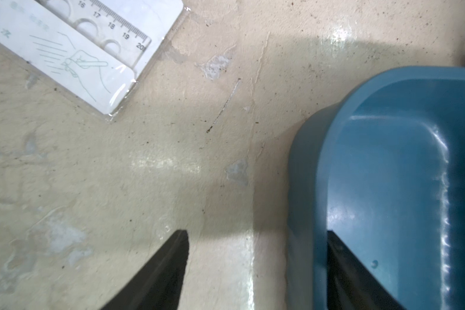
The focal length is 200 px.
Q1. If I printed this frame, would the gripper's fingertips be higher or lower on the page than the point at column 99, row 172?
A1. lower

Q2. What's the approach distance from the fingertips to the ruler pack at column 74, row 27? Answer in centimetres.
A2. 6.1 cm

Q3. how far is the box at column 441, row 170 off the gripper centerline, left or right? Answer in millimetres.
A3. 145 mm to the right

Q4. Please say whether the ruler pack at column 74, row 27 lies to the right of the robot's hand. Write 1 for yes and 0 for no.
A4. 0

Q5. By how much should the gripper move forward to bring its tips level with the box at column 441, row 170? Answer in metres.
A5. 0.064 m

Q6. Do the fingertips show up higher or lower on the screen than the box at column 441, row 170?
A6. lower

